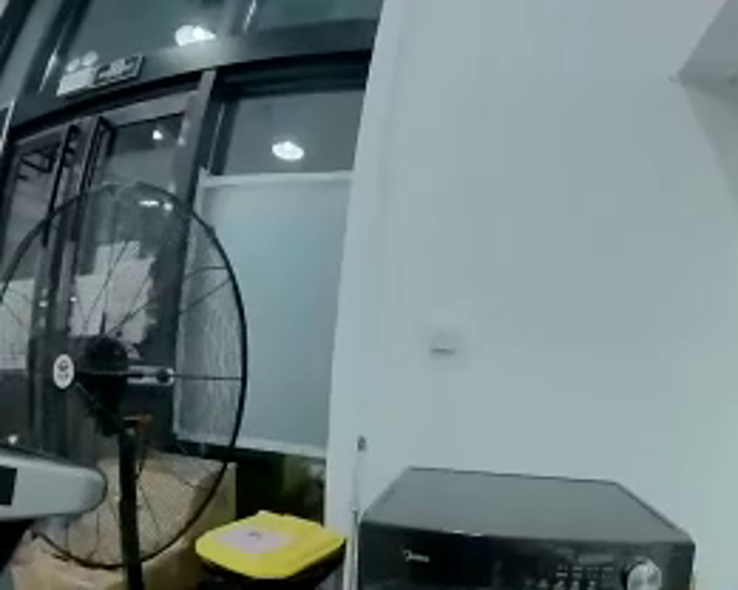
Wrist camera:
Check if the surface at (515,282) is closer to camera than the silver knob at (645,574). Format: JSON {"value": false}
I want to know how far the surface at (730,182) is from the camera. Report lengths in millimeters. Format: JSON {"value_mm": 1319}
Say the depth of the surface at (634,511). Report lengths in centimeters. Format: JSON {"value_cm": 69.2}
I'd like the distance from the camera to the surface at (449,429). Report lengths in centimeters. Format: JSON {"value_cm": 136.7}
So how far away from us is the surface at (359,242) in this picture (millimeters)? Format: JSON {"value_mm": 1554}
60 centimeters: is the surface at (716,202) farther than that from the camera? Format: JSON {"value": true}
